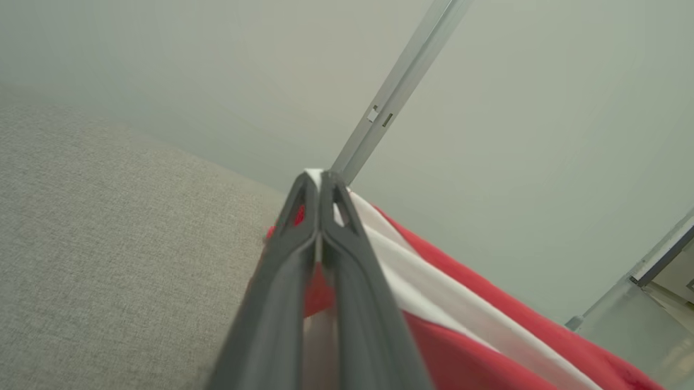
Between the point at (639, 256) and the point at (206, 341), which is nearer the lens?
the point at (206, 341)

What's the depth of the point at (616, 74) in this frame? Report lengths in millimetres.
roughly 845 mm

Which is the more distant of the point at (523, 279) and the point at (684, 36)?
the point at (523, 279)

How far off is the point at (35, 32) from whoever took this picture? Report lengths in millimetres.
roughly 558 mm

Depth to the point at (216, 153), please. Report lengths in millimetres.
roughly 748 mm

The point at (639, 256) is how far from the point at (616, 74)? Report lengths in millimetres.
roughly 624 mm

